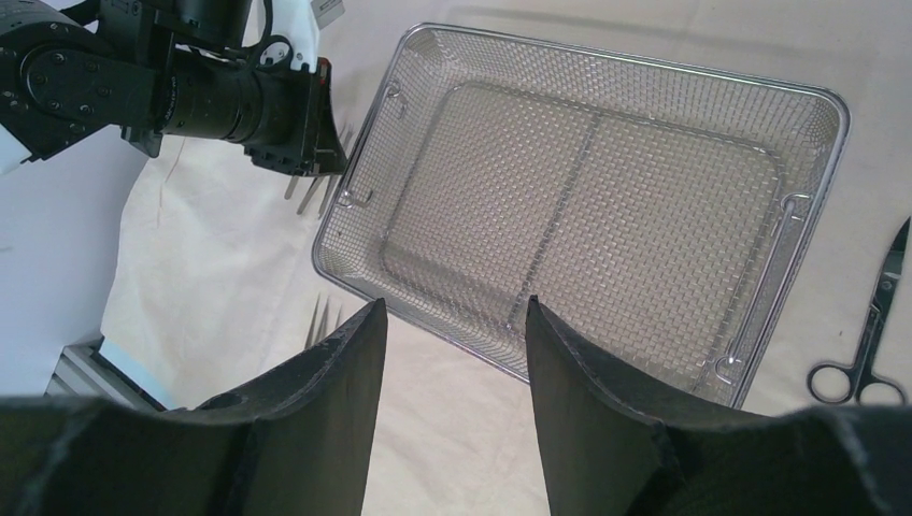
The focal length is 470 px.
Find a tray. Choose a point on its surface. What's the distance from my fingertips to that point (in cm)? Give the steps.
Where the fingertips would meet: at (454, 310), depth ≈ 14.9 cm
Tray: at (599, 180), depth ≈ 39.7 cm
Ahead = object depth − fingertip depth = 39.7 − 14.9 = 24.8 cm
Right of the fingertips ≈ 12.1 cm
Down from the fingertips ≈ -8.4 cm
Distance = √(ahead² + right² + down²) = √(24.8² + 12.1² + (-8.4)²) = 28.8 cm
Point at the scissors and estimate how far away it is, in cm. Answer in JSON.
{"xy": [859, 371], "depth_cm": 30.5}
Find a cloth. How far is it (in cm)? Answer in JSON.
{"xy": [216, 289], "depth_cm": 54.9}
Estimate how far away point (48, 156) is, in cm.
24.6
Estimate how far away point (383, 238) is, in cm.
47.2
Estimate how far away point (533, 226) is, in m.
0.413
